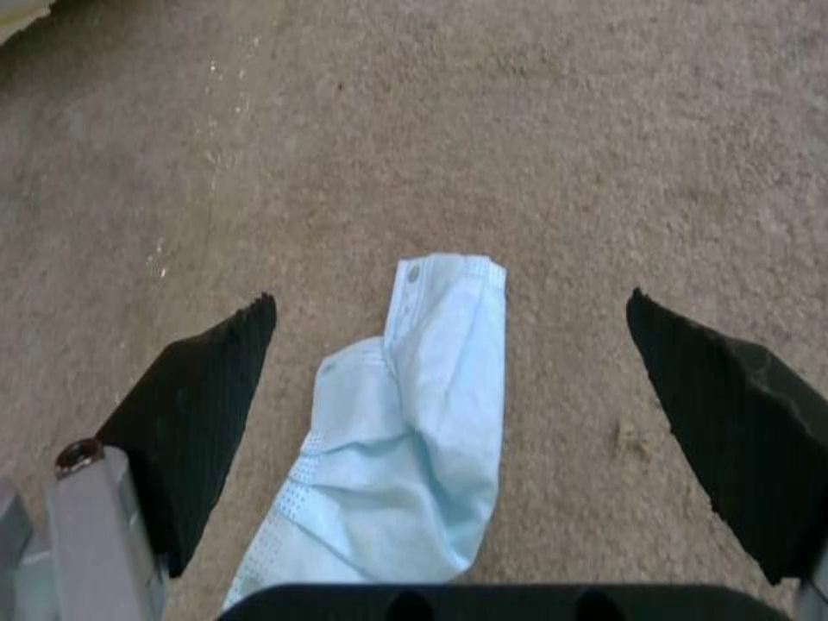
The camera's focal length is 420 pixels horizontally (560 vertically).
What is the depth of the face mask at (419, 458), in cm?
16.0
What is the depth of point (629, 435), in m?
0.17
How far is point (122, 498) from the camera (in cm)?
6.5
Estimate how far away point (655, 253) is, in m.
0.19
